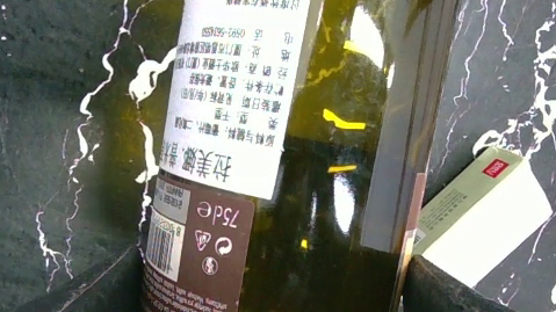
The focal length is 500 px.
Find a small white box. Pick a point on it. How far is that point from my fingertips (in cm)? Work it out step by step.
Where the fingertips would meet: at (270, 260), depth: about 14.9 cm
Small white box: at (484, 213), depth: about 30.1 cm
Ahead = object depth - fingertip depth = 30.1 - 14.9 = 15.2 cm
Right of the fingertips: about 12.6 cm
Down from the fingertips: about -1.0 cm
Total distance = sqrt(ahead^2 + right^2 + down^2) = sqrt(15.2^2 + 12.6^2 + (-1.0)^2) = 19.8 cm
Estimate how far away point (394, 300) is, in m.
0.130
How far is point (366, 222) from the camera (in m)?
0.116
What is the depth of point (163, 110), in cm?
24.7
